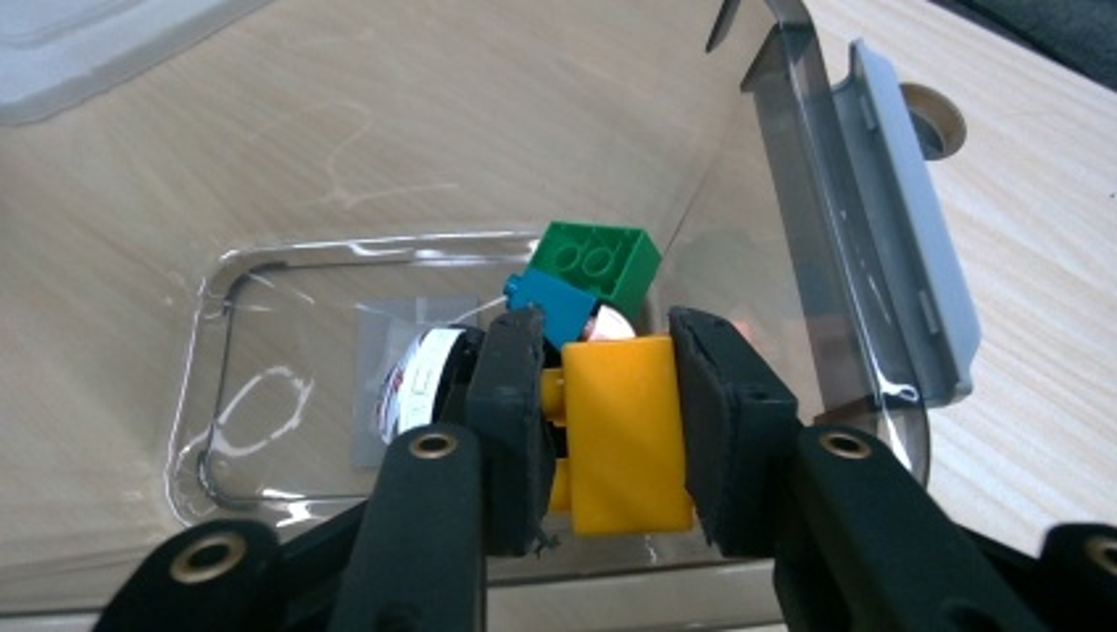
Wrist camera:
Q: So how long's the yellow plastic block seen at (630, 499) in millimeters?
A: about 30 mm
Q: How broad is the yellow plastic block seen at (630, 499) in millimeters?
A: about 18 mm
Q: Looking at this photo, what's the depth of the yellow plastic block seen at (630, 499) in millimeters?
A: about 89 mm
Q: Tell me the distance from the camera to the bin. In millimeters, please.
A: about 243 mm
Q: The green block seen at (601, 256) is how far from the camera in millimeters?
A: about 227 mm
